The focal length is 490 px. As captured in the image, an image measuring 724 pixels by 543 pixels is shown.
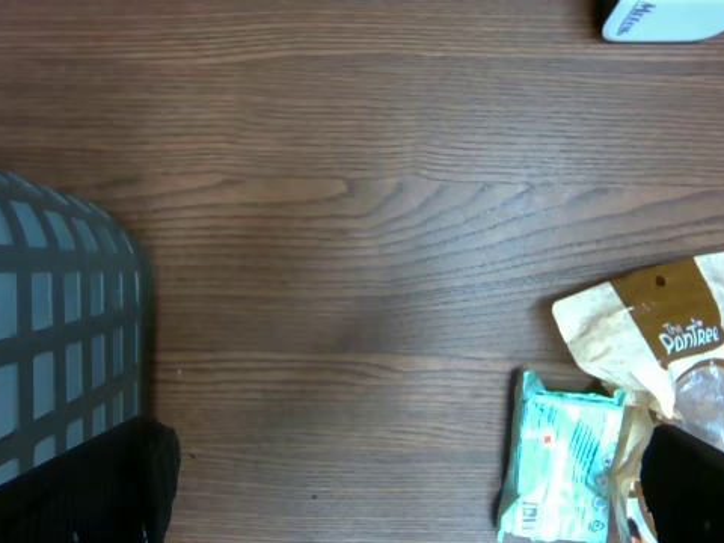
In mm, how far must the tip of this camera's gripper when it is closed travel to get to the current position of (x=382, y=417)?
264

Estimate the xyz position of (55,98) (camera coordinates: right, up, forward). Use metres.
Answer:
(-0.212, 0.120, 0.357)

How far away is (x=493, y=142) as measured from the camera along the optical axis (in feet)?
1.118

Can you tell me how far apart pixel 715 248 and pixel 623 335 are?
0.117m

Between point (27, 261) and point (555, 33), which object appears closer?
point (27, 261)

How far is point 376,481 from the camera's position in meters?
0.351

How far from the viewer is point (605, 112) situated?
336mm

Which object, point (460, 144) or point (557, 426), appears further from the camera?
point (460, 144)

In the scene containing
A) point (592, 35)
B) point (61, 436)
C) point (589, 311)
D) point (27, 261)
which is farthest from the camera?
point (592, 35)

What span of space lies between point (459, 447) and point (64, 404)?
9.59 inches

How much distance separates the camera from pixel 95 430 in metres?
0.260

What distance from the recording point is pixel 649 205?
33.5 centimetres

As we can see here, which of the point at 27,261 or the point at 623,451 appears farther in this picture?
the point at 623,451

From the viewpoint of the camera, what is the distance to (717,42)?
330 millimetres

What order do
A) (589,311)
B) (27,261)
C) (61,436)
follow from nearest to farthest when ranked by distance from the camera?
1. (27,261)
2. (61,436)
3. (589,311)

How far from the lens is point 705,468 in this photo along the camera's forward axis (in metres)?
0.072

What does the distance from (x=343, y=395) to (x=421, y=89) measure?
224 millimetres

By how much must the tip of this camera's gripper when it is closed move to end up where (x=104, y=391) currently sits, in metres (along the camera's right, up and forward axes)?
(-0.142, -0.029, 0.174)

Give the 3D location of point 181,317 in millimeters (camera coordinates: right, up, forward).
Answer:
(-126, -32, 356)

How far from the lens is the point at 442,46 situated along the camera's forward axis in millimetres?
341

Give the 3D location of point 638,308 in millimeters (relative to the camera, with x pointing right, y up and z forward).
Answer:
(177, -24, 298)

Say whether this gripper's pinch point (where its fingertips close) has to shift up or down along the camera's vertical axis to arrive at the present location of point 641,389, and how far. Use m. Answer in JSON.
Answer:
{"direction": "down", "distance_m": 0.040}

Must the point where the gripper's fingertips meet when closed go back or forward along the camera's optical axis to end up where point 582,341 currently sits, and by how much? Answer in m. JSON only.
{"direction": "forward", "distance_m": 0.207}

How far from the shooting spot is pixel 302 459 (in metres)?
0.354

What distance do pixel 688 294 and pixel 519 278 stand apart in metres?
0.110

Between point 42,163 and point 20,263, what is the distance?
0.195m

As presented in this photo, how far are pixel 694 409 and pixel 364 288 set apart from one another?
0.235 metres
